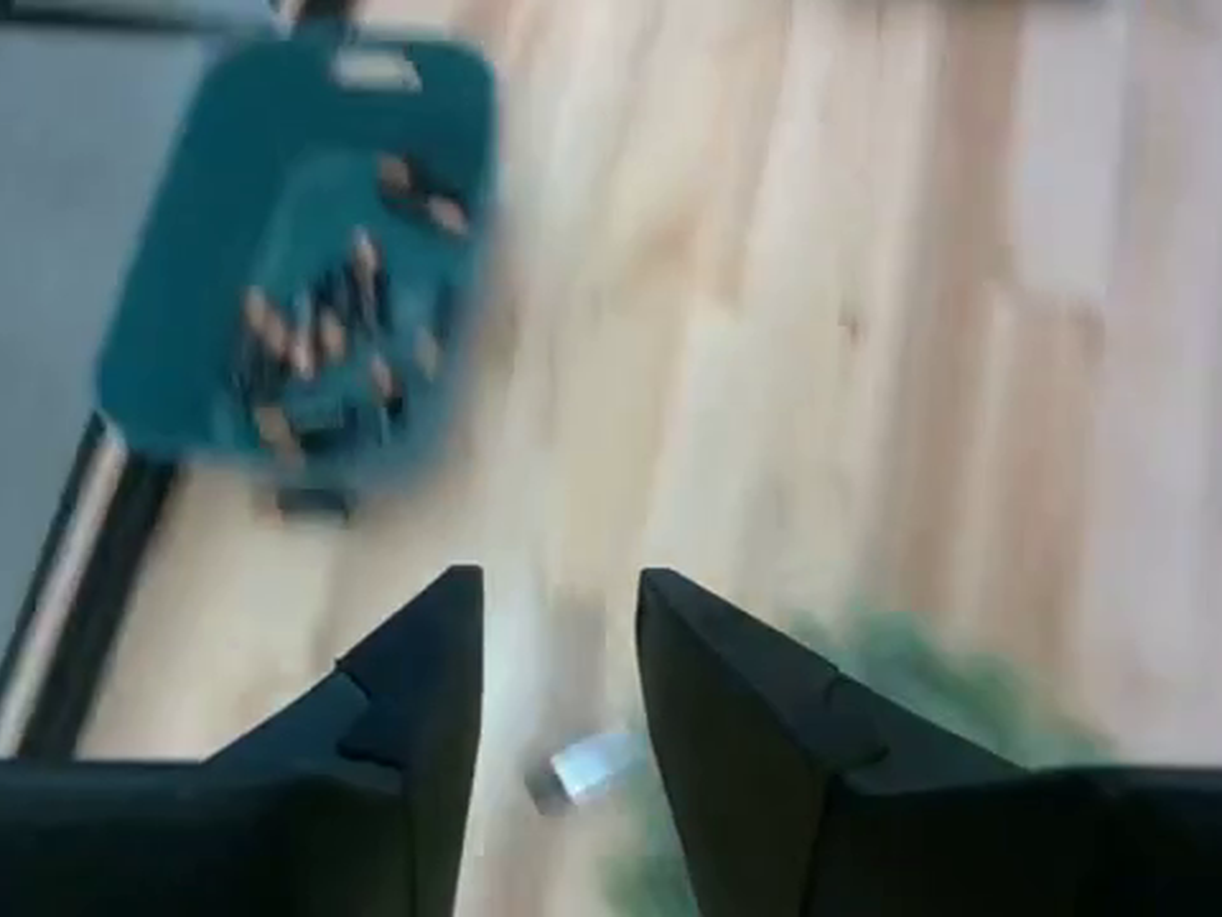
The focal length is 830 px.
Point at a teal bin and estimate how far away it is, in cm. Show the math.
Location: (322, 100)
Edge pixels: (152, 212), (476, 293)
Span in pixels = √((476 − 152)² + (293 − 212)²) = 334 px
Real span ≈ 15.0 cm
Depth = focal length × real span ÷ span in pixels = 830 × 15.0 ÷ 334 = 37.3 cm
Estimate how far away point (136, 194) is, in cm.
155.7
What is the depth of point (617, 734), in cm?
34.0
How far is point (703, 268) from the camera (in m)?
0.39
